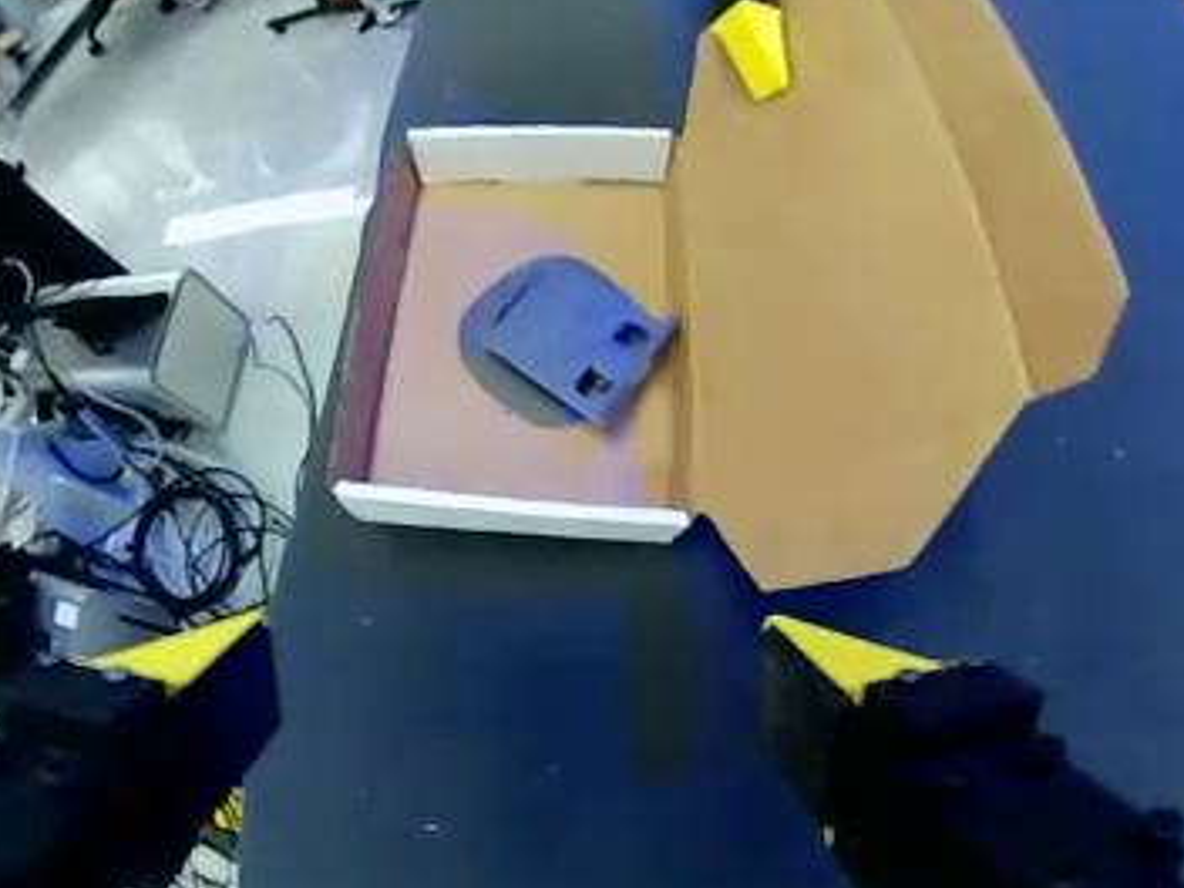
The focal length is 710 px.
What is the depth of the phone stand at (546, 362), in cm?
34.4
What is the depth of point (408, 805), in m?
0.27
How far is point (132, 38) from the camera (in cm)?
226.2
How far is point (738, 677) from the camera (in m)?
0.26
